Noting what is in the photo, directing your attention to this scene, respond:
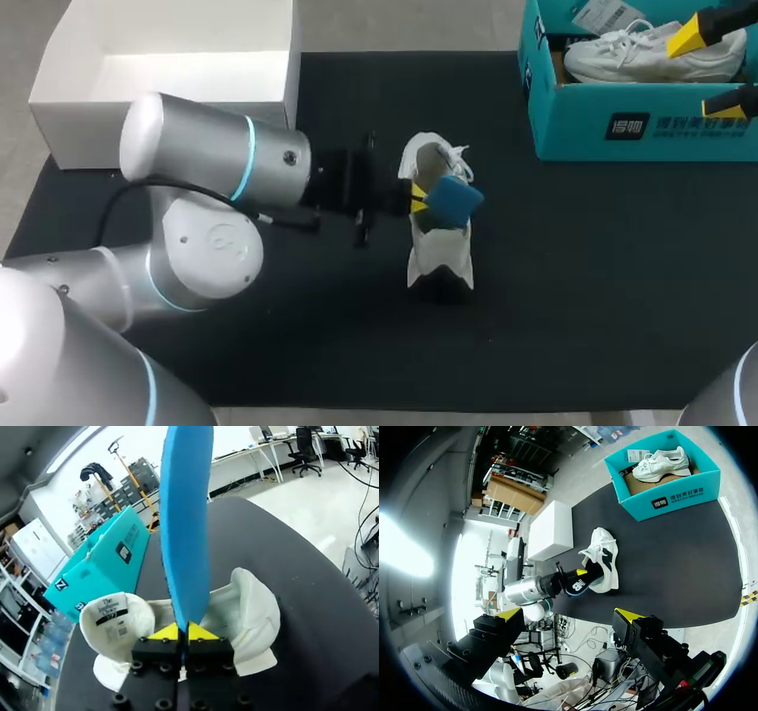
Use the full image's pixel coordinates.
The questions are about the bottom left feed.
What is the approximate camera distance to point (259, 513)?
392 mm

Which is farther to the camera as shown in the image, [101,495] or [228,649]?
[101,495]

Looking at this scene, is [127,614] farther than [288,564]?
No

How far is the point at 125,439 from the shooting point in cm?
201.5

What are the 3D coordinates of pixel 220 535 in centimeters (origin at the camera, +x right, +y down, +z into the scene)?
(8.0, -8.6, 40.4)

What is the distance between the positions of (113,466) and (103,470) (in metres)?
0.648

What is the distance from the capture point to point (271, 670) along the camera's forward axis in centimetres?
14.0

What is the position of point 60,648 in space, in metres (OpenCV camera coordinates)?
(-1.933, 1.239, 1.584)

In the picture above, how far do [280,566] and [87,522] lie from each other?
146.08 inches

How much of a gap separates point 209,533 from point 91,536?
56.7cm

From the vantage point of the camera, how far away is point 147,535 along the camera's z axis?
0.637 metres

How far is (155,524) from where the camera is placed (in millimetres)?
2945

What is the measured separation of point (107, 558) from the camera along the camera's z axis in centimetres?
34.3

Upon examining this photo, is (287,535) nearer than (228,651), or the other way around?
(228,651)

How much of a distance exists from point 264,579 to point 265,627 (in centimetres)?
14.8

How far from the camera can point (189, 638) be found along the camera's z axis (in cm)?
8.9

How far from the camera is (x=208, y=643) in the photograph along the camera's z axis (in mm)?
82
